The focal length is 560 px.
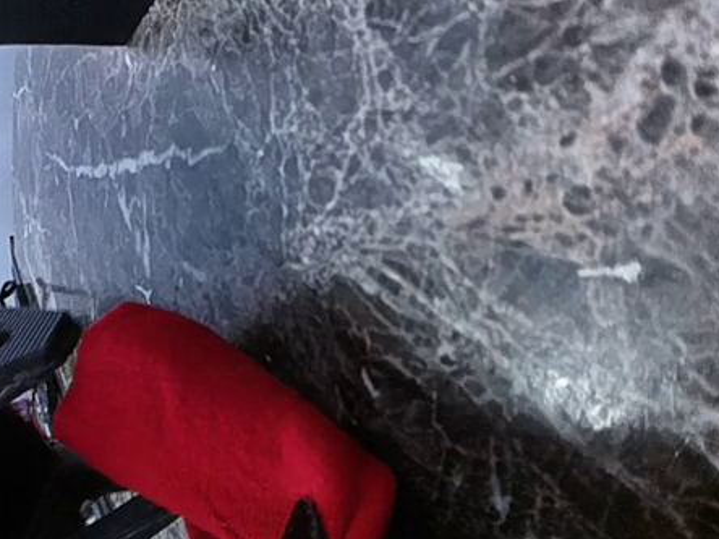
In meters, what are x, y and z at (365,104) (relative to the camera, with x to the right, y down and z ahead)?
(0.001, -0.028, 0.091)

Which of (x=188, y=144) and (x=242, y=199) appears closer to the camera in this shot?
(x=242, y=199)

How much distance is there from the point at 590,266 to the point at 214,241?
101mm

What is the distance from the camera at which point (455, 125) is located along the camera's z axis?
0.253 feet

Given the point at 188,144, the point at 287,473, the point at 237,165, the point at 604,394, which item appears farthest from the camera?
the point at 188,144

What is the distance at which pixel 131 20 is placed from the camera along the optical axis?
0.17 m

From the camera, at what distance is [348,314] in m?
0.10

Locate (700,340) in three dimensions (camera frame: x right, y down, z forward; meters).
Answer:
(0.038, 0.008, 0.053)

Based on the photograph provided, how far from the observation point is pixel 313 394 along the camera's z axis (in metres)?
0.11

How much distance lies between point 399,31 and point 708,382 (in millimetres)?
67

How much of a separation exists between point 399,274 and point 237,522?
0.05m

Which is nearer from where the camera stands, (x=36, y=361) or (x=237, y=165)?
(x=36, y=361)

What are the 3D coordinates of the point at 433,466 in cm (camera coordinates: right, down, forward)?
(1.2, 3.3, 8.8)

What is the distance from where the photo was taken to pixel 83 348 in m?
0.11

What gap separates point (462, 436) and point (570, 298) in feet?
0.10

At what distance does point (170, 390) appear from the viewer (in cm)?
9.7

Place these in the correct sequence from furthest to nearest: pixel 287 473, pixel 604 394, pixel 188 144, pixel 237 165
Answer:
pixel 188 144 → pixel 237 165 → pixel 287 473 → pixel 604 394

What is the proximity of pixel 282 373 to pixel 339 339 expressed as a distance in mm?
24

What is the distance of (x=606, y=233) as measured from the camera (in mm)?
61

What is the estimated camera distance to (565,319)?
0.220 feet

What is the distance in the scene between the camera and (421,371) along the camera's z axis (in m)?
0.09

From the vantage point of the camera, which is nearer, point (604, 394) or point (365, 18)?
point (604, 394)

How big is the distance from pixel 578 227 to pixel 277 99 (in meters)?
0.07
